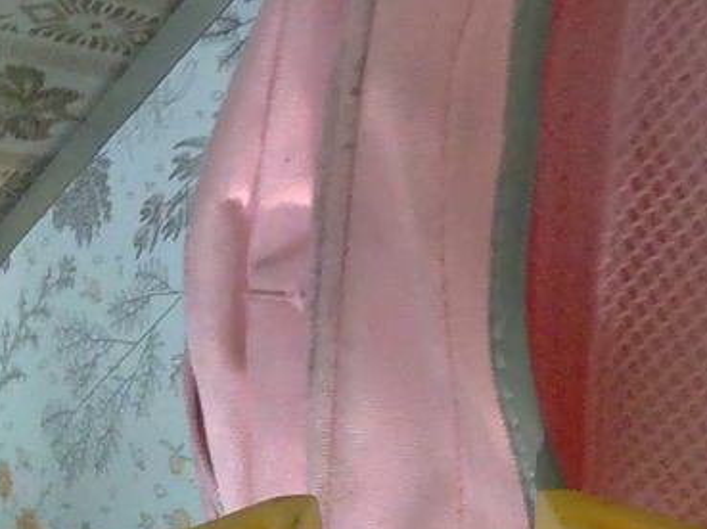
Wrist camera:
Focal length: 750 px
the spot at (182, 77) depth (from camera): 12.6 inches.
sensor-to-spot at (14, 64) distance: 14.0 inches.
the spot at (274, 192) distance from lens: 6.9 inches.
